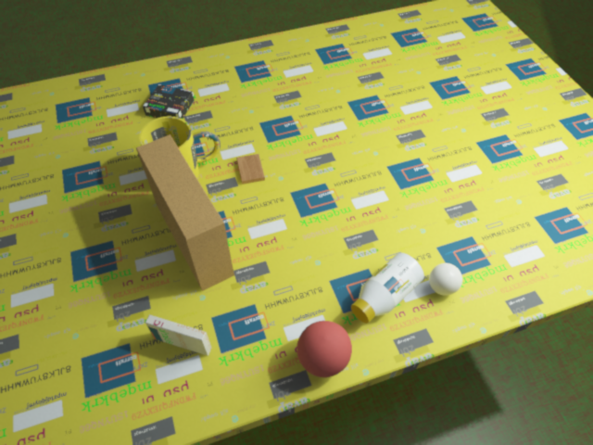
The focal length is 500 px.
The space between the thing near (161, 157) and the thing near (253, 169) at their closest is 0.084 m.
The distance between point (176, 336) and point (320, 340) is 0.176 m.
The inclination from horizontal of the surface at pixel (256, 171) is 0°.
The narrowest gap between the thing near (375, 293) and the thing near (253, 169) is 0.243 m.
